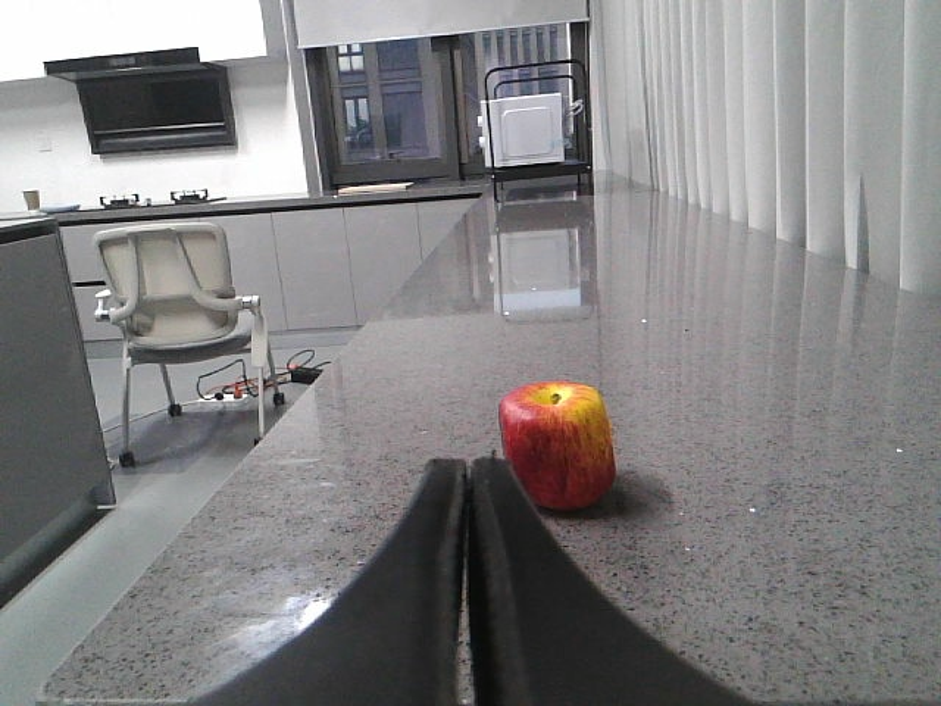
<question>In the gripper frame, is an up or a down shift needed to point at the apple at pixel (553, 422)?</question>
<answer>To aim directly at the apple at pixel (553, 422), the end effector must shift, in its own frame, down.</answer>
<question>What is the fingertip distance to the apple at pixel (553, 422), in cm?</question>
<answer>The apple at pixel (553, 422) sits 27.9 cm from the gripper's fingertips.</answer>
